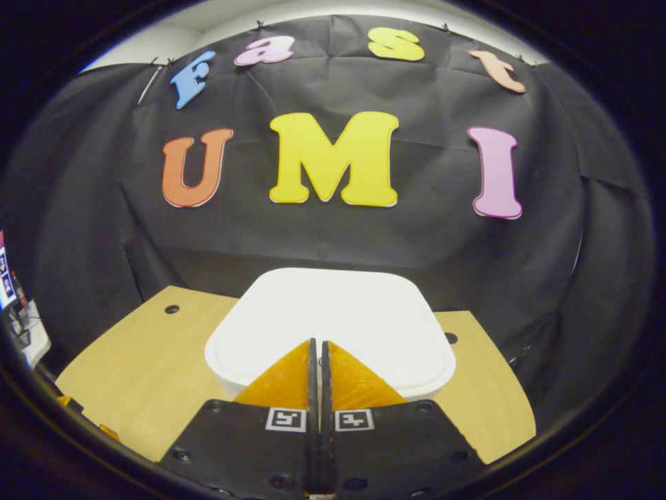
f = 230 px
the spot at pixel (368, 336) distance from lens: 19.3 cm.
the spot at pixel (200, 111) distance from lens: 52.8 cm.
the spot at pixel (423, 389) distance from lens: 11.6 cm.
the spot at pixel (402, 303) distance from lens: 24.6 cm.
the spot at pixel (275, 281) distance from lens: 27.6 cm.
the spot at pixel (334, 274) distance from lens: 30.7 cm.
